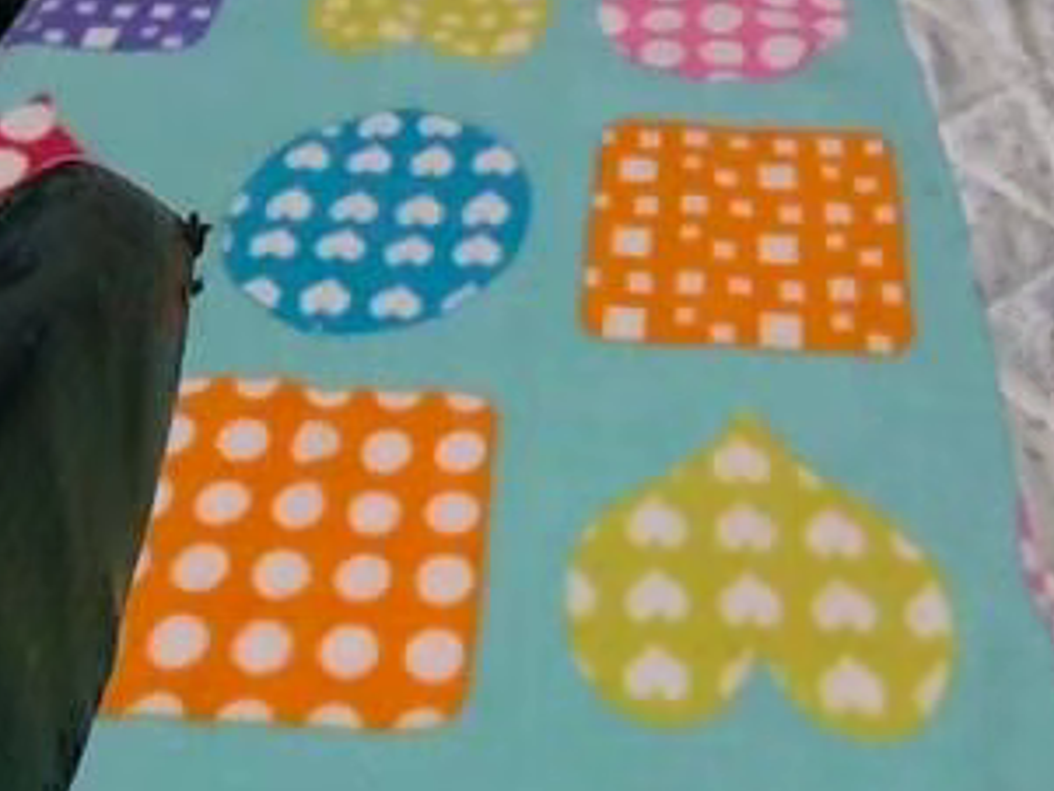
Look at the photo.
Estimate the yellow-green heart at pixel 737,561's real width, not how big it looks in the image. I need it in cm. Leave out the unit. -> 12
